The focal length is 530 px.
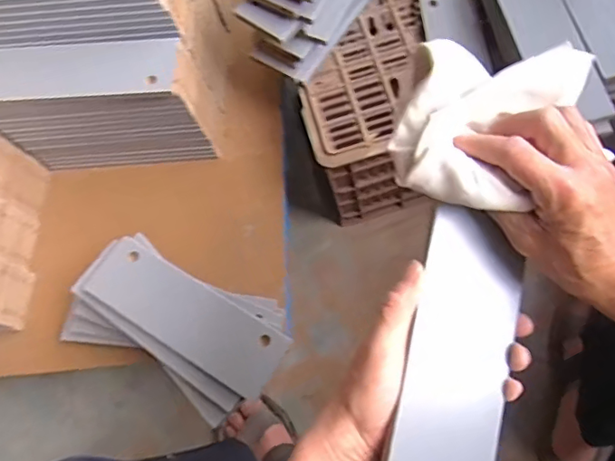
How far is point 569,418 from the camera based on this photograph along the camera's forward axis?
2.234ft

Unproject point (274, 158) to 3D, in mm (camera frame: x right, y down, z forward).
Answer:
(-47, -113, 839)

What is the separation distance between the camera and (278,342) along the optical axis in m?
0.66

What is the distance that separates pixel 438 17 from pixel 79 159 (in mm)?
588

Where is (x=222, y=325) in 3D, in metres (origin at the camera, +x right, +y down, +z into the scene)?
(-0.100, 0.115, 0.676)

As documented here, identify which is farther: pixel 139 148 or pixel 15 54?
pixel 139 148

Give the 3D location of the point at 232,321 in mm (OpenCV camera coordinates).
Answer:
(-88, 111, 675)

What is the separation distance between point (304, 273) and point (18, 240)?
16.56 inches

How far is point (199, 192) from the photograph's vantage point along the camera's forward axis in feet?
2.81

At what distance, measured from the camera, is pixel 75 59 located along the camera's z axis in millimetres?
742

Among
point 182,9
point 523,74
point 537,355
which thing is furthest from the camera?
point 537,355

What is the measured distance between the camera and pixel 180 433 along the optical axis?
90.7cm

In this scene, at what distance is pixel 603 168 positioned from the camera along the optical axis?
32.4cm

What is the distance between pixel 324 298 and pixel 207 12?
1.614 feet

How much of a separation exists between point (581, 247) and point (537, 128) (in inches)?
3.23

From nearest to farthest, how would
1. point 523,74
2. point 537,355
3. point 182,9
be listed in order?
1. point 523,74
2. point 182,9
3. point 537,355

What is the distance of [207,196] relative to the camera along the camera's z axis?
0.85 metres

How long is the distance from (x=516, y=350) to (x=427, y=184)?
5.66 inches

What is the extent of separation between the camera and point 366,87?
751 millimetres

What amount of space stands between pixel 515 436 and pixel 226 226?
0.55 metres

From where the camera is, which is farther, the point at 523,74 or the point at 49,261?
the point at 49,261

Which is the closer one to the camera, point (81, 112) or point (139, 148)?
point (81, 112)

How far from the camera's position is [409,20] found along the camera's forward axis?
32.64 inches
